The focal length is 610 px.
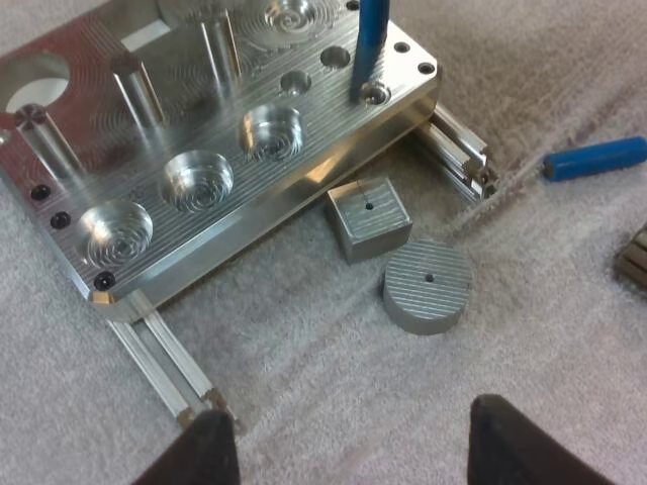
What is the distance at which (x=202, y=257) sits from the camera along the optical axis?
13.36 inches

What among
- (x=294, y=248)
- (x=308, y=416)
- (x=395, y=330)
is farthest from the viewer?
(x=294, y=248)

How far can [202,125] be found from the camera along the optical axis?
358 mm

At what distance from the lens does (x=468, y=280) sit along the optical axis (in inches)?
13.60

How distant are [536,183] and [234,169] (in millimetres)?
199

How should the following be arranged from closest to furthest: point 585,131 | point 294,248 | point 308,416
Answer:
point 308,416, point 294,248, point 585,131

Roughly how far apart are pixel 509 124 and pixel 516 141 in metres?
0.01

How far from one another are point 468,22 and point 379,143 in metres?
0.16

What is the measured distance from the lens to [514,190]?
40.3 centimetres

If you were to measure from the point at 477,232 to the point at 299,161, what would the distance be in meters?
0.12

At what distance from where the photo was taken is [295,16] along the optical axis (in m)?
0.40

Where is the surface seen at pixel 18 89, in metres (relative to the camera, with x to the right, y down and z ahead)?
(-0.201, -0.104, 0.393)

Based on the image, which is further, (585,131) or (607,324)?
(585,131)

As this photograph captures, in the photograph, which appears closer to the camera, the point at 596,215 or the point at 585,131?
the point at 596,215

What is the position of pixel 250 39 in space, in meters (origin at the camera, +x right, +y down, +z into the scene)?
(-0.054, -0.134, 0.387)

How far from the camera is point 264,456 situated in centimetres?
33.0

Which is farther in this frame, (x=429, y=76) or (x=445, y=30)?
(x=445, y=30)

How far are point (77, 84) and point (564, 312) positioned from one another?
0.32m

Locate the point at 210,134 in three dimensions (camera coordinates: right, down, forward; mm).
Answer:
(-72, -68, 355)

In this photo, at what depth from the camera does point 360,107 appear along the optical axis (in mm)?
363

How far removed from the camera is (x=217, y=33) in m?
0.34

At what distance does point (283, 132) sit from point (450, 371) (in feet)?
0.55

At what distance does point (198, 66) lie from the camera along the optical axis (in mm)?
377
